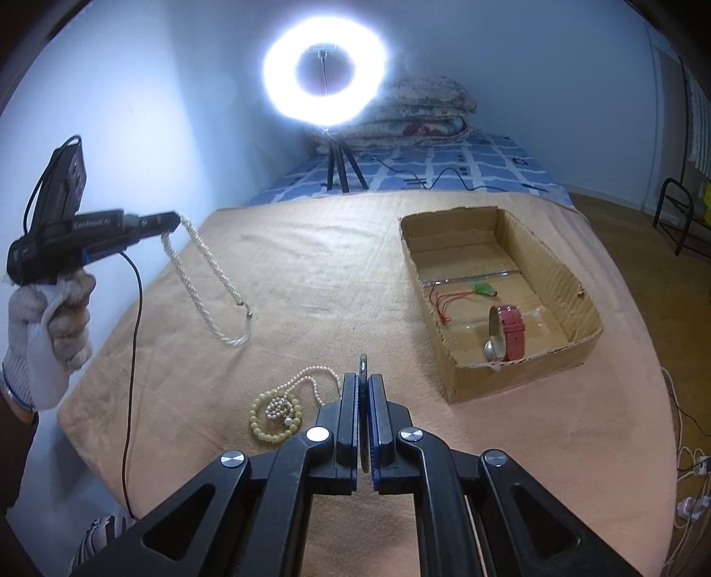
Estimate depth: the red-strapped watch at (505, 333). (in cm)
21.2
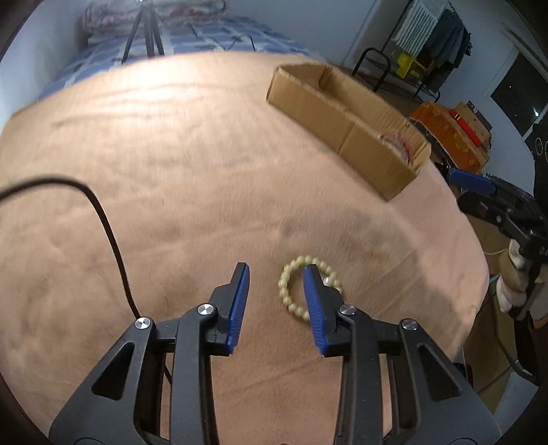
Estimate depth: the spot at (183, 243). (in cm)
17.1
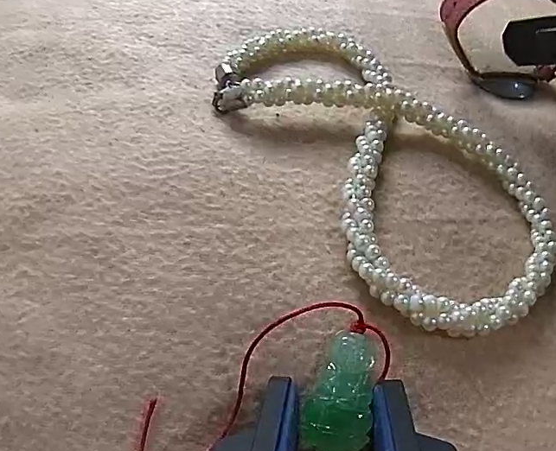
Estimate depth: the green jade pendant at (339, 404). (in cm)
10.8
